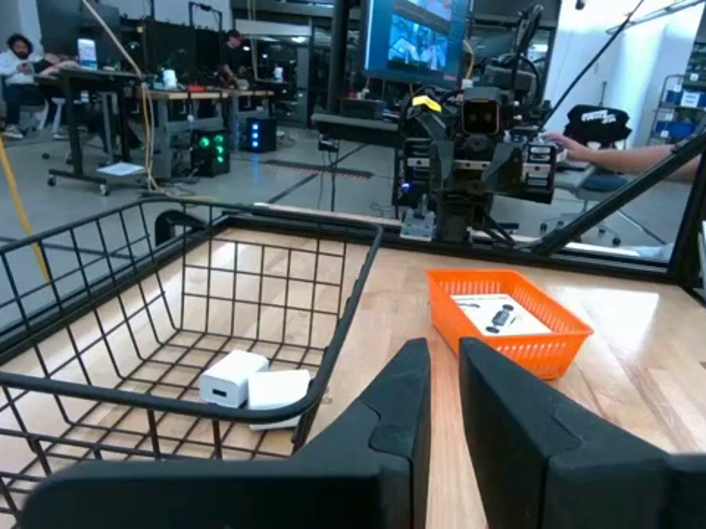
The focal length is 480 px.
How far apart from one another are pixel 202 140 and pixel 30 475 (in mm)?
4276

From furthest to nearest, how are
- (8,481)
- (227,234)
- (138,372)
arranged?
(227,234) > (138,372) > (8,481)

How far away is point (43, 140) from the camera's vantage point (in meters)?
5.062

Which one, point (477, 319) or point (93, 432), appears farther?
point (477, 319)

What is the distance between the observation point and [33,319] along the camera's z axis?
0.435 meters

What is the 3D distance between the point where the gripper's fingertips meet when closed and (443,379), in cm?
32.1

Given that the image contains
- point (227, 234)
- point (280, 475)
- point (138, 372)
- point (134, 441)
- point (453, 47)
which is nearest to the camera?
point (280, 475)

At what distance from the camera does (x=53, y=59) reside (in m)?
3.794

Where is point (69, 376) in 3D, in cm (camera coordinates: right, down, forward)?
(-21.9, 8.8, 38.8)

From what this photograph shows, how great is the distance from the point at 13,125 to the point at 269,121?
248.3 centimetres

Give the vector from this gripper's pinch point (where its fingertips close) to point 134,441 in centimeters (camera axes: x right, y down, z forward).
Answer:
(-16.4, 9.7, 21.8)

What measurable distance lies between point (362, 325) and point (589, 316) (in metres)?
0.284

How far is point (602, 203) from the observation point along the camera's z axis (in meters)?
0.687

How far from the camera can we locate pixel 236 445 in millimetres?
326

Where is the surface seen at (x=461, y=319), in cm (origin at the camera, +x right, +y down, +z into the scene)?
(9.9, 5.0, 42.6)

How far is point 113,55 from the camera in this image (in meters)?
3.814

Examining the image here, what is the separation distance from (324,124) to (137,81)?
2.934 m

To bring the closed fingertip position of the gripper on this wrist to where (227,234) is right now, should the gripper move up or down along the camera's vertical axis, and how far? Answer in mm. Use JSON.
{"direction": "up", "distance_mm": 66}

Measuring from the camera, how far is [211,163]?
170.61 inches

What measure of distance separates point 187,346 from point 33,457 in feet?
0.488

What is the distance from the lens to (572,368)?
0.444m

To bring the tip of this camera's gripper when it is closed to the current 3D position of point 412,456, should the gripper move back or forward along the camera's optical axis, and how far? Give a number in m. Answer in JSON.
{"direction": "back", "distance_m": 0.048}

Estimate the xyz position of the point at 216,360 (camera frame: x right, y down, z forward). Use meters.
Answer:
(-0.116, 0.083, 0.423)

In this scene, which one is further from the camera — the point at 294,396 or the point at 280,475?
the point at 294,396

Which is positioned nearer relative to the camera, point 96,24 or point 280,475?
point 280,475

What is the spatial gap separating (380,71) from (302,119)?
347.9 centimetres

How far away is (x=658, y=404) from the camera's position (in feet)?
1.288
